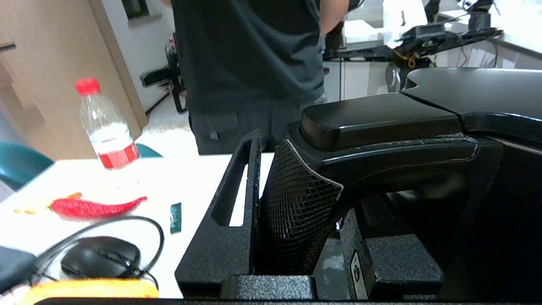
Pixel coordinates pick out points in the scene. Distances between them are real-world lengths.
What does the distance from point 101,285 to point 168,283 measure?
0.081m

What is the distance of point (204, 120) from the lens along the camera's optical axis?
2.298ft

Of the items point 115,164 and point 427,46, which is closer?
point 115,164

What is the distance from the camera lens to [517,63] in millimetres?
1269

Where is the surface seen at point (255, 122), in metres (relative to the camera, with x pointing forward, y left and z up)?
(0.691, 0.042, 0.086)

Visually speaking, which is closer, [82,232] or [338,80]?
[82,232]

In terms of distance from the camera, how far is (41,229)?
45.1 cm

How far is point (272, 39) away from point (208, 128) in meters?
0.272

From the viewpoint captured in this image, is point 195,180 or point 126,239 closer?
point 126,239

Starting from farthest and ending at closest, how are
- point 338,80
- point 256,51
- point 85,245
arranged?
point 338,80 > point 256,51 > point 85,245

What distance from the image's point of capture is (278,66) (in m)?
0.625

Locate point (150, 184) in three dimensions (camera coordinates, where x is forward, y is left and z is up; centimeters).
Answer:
(53.5, 23.7, -5.5)

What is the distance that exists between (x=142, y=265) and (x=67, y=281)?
9.4 cm

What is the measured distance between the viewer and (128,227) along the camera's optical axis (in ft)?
1.467

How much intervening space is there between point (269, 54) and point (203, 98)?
0.632ft

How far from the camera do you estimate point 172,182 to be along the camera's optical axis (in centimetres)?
53.8

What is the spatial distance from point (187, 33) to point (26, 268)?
0.514 m

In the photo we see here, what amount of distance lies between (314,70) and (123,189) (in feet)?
1.645

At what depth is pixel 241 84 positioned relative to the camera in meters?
0.650

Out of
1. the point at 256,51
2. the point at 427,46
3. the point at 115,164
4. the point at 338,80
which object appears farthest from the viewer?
the point at 338,80

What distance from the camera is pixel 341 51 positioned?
49.27 inches

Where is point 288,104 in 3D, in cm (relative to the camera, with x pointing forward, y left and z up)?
(67.7, -4.2, 12.7)

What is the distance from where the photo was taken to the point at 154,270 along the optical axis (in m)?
0.375
